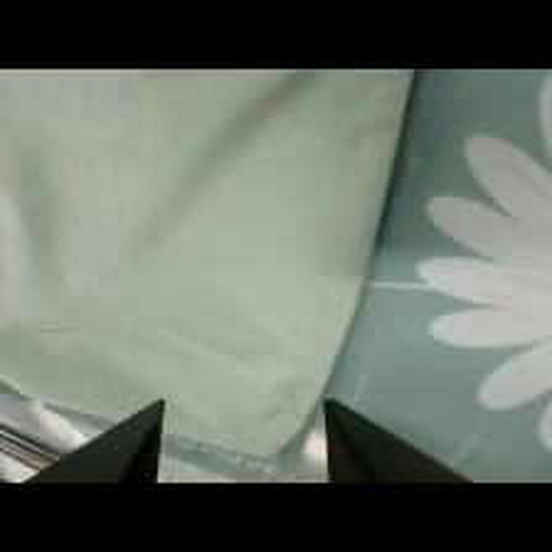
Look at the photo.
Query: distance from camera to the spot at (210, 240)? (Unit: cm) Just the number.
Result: 24.3
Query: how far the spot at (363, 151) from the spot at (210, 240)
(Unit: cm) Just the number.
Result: 8.5
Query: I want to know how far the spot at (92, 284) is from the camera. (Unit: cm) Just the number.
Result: 31.9
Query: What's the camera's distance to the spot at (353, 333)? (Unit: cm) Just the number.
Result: 22.3
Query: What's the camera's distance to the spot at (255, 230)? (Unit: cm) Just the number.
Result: 22.4
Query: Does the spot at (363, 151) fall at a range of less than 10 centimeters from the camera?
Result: No.
